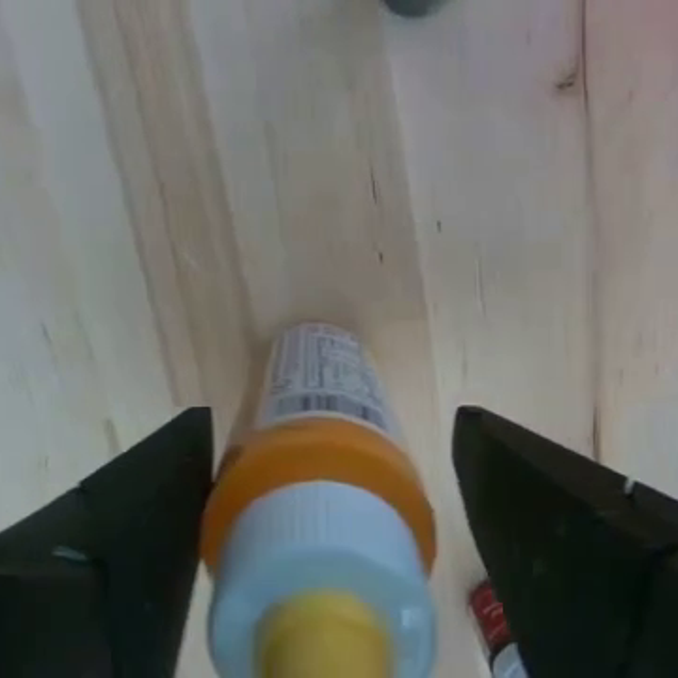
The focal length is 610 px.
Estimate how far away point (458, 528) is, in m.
0.169
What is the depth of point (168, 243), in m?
0.153
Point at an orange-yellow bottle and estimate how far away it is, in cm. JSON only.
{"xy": [319, 518], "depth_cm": 7.0}
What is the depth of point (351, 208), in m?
0.150
